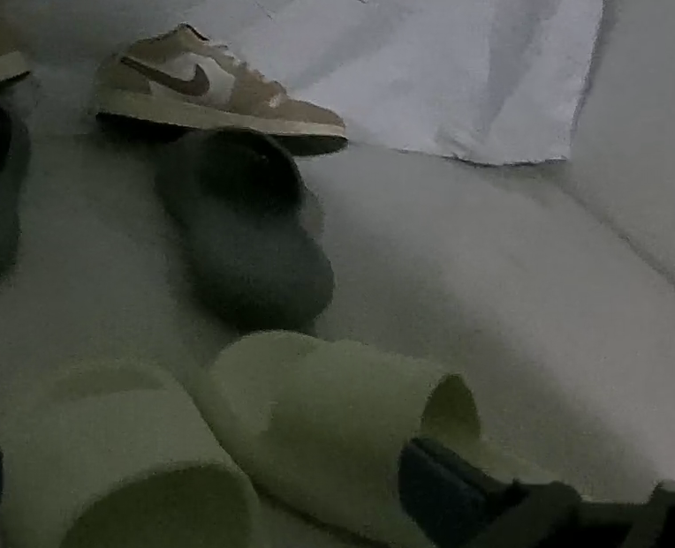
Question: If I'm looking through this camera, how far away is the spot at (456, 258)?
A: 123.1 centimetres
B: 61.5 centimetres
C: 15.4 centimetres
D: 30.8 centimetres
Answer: B

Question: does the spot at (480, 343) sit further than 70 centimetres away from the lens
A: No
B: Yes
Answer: A

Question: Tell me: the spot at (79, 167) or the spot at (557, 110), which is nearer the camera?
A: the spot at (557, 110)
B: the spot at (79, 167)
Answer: B

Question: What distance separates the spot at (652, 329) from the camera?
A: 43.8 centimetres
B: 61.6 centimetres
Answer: B

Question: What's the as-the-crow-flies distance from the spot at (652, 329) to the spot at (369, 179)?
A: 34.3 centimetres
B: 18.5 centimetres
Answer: A

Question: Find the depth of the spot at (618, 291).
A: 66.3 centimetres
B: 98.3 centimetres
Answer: A

